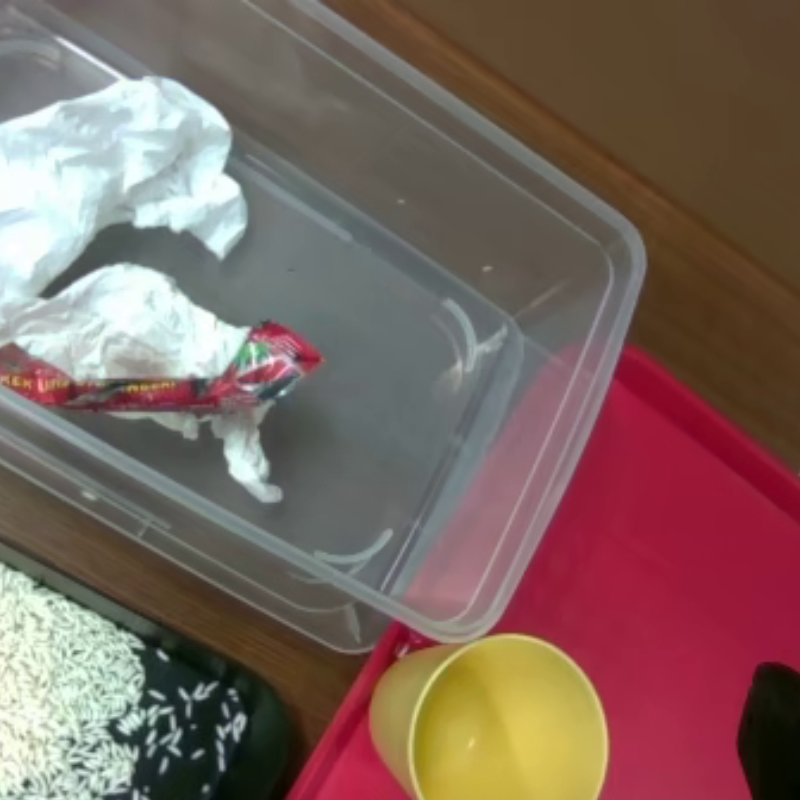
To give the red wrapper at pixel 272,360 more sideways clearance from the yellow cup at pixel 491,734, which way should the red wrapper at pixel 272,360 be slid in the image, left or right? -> left
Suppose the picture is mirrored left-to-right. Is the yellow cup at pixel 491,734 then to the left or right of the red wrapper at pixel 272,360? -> left
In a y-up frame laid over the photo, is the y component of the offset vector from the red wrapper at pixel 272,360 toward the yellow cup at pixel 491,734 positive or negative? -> negative
